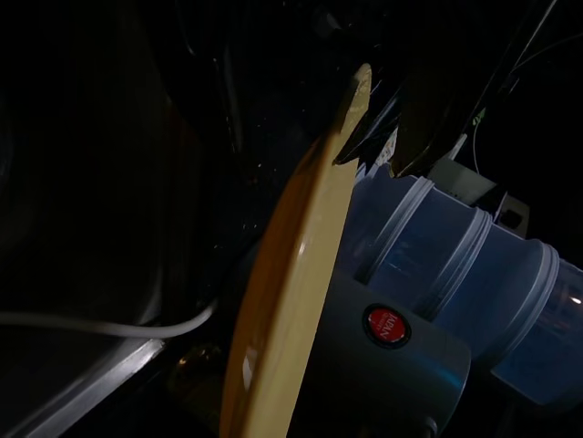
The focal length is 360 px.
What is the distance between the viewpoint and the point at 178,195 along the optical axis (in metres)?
0.28

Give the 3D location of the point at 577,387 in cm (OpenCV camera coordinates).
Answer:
(38.8, 21.9, 48.3)

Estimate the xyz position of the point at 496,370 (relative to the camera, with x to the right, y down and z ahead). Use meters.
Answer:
(0.299, 0.210, 0.517)

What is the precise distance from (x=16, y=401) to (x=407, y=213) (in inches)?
19.83

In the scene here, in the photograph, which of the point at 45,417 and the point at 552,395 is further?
the point at 552,395

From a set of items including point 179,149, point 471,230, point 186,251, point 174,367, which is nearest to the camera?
point 179,149

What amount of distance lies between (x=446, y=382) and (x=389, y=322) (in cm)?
7.6

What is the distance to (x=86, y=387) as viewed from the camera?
0.32 metres

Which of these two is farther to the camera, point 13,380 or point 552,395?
point 552,395

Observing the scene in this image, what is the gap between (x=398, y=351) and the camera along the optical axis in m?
0.36

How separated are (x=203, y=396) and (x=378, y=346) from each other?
0.21 metres

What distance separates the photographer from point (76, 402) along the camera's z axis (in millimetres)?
315

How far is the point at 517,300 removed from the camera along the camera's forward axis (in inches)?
19.37

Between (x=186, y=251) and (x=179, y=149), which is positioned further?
(x=186, y=251)

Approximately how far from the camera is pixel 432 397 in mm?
339

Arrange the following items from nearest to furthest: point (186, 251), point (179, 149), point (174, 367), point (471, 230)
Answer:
point (179, 149) < point (186, 251) < point (174, 367) < point (471, 230)

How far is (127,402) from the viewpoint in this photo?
14.84 inches

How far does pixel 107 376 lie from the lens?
339 mm

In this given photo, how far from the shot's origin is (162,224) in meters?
0.31

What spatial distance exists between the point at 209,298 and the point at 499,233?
455 millimetres

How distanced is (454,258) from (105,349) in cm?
46.0

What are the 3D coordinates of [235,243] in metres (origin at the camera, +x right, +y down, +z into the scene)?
(-0.057, 0.018, 0.371)

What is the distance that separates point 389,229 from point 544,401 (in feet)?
1.06
